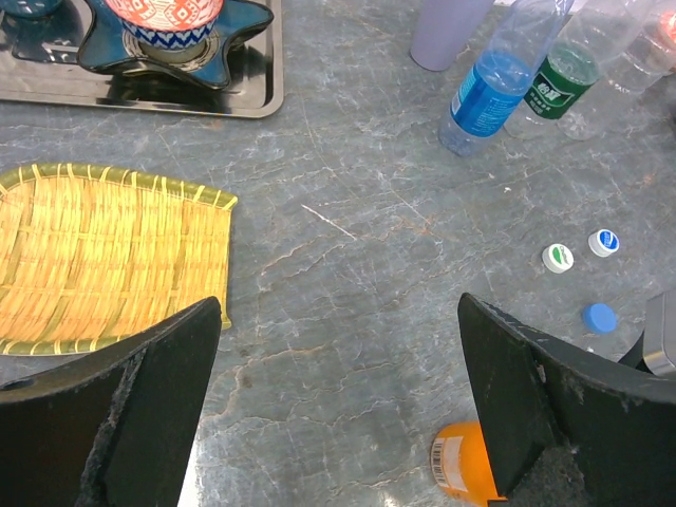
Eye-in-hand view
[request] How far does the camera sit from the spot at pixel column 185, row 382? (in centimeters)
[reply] 11.4 centimeters
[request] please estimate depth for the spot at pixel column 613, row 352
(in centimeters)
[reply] 44.0 centimeters
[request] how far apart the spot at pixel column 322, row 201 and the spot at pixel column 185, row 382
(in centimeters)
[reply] 34.0 centimeters
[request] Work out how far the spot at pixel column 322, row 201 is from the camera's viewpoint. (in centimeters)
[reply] 44.1 centimeters
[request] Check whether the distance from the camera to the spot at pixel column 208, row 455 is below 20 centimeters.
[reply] No
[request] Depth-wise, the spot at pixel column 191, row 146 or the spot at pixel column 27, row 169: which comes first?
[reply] The spot at pixel column 27, row 169
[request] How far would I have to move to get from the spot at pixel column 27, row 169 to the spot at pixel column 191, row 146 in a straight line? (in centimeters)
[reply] 14.5 centimeters
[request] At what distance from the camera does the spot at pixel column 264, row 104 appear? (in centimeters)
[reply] 47.3 centimeters
